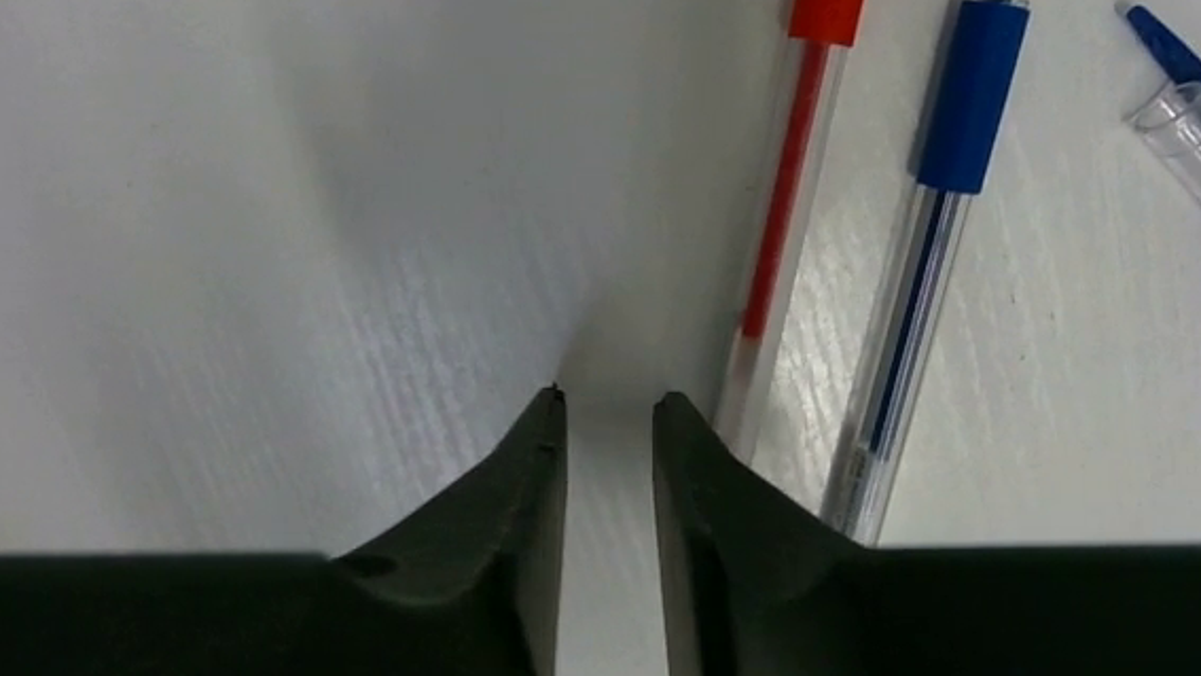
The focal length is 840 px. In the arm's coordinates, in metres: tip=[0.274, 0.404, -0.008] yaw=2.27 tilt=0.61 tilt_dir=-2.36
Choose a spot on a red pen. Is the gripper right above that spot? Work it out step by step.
Red pen: pixel (818, 66)
Spot straight below the gripper: (611, 401)
Error right in the picture ≈ 0.034 m
Error up in the picture ≈ 0.059 m
Picture right, in the arm's axes = (cos(yaw), sin(yaw)) = (cos(2.27), sin(2.27)) = (-0.644, 0.765)
Picture up, in the arm's axes = (-sin(yaw), cos(yaw)) = (-0.765, -0.644)
Move = error right · picture right + error up · picture up = 0.034 · (-0.644, 0.765) + 0.059 · (-0.765, -0.644) = (-0.067, -0.012) m
Goal = tip + move = (0.274, 0.404) + (-0.067, -0.012) = (0.207, 0.392) m
Distance to move = √((-0.067)² + (-0.012)²) = 0.068 m
Lined up (within 0.02 m)? 0.068 ≥ 0.02, so no
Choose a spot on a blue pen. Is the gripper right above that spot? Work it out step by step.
Blue pen: pixel (954, 193)
Spot straight below the gripper: (611, 401)
Error right in the picture ≈ 0.057 m
Error up in the picture ≈ 0.038 m
Picture right, in the arm's axes = (cos(yaw), sin(yaw)) = (cos(2.27), sin(2.27)) = (-0.644, 0.765)
Picture up, in the arm's axes = (-sin(yaw), cos(yaw)) = (-0.765, -0.644)
Move = error right · picture right + error up · picture up = 0.057 · (-0.644, 0.765) + 0.038 · (-0.765, -0.644) = (-0.066, 0.019) m
Goal = tip + move = (0.274, 0.404) + (-0.066, 0.019) = (0.208, 0.423) m
Distance to move = √((-0.066)² + 0.019²) = 0.069 m
Lined up (within 0.02 m)? 0.069 ≥ 0.02, so no
